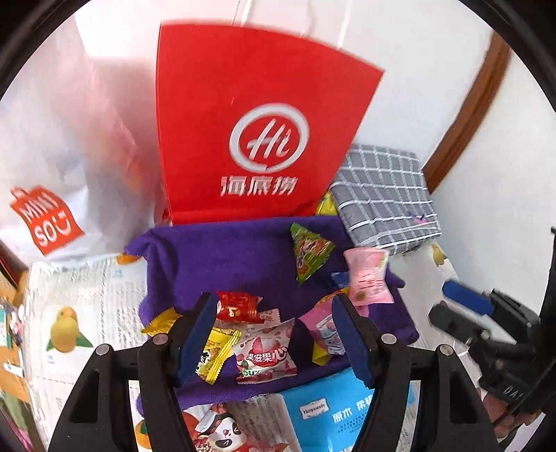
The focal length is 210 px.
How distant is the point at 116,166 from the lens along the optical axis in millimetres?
166

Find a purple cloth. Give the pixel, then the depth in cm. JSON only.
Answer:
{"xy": [226, 257], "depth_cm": 28.5}

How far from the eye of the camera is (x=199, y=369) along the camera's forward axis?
0.175 m

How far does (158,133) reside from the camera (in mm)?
159

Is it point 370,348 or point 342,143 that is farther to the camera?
point 342,143

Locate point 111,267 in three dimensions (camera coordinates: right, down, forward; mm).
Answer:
(-226, 36, 232)

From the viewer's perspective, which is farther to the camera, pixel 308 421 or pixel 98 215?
pixel 98 215

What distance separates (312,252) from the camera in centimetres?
27.2

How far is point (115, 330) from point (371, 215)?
0.411m

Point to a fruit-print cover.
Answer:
[86, 296]

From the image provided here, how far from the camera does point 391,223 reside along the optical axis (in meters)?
0.342

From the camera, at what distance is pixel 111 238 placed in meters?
0.202

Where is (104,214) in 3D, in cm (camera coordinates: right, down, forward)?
(-18.2, -2.9, 17.4)

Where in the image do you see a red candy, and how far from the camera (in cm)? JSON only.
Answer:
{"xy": [237, 306], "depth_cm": 20.8}

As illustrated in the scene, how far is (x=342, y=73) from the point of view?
15.5cm

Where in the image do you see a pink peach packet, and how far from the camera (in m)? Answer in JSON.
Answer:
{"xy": [369, 277], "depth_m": 0.209}

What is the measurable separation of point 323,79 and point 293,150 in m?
0.089

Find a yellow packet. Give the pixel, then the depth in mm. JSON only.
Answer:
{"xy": [216, 350], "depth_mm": 182}

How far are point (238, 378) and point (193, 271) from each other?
14.4 cm

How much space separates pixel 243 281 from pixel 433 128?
60.5 cm

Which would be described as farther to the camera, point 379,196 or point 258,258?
point 379,196

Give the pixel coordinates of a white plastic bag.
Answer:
[52,174]

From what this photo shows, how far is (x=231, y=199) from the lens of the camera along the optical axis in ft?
0.867
